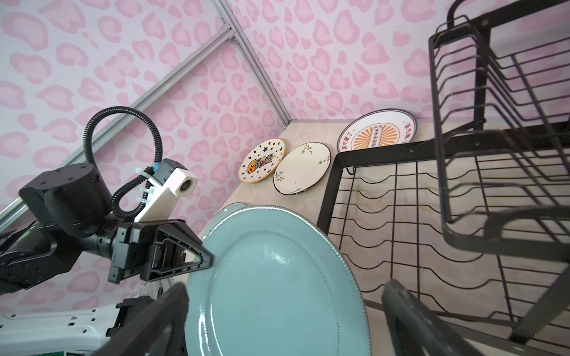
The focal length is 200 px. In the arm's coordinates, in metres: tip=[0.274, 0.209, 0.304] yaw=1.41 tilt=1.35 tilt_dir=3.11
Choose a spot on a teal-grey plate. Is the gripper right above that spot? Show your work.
Teal-grey plate: pixel (276, 299)
Going straight down, the gripper lands at: (362, 348)
Error right in the picture ≈ -0.080 m
Error up in the picture ≈ 0.047 m
Picture right, in the arm's axes = (cos(yaw), sin(yaw)) = (cos(1.41), sin(1.41)) = (0.160, 0.987)
Picture up, in the arm's axes = (-sin(yaw), cos(yaw)) = (-0.987, 0.160)
Move = error right * picture right + error up * picture up = -0.080 * (0.160, 0.987) + 0.047 * (-0.987, 0.160) = (-0.059, -0.071) m
Target = tip + move = (0.274, 0.209) + (-0.059, -0.071) = (0.215, 0.138) m
Distance to move = sqrt((-0.059)^2 + (-0.071)^2) = 0.092 m
Lined up (within 0.02 m)? 0.092 >= 0.02, so no
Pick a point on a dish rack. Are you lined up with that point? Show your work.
Dish rack: pixel (444, 214)
Going straight down, the gripper lands at: (362, 348)
Error right in the picture ≈ 0.089 m
Error up in the picture ≈ 0.044 m
Picture right, in the arm's axes = (cos(yaw), sin(yaw)) = (cos(1.41), sin(1.41)) = (0.160, 0.987)
Picture up, in the arm's axes = (-sin(yaw), cos(yaw)) = (-0.987, 0.160)
Move = error right * picture right + error up * picture up = 0.089 * (0.160, 0.987) + 0.044 * (-0.987, 0.160) = (-0.029, 0.095) m
Target = tip + move = (0.274, 0.209) + (-0.029, 0.095) = (0.245, 0.304) m
Distance to move = sqrt((-0.029)^2 + 0.095^2) = 0.099 m
Lined up (within 0.02 m)? 0.099 >= 0.02, so no
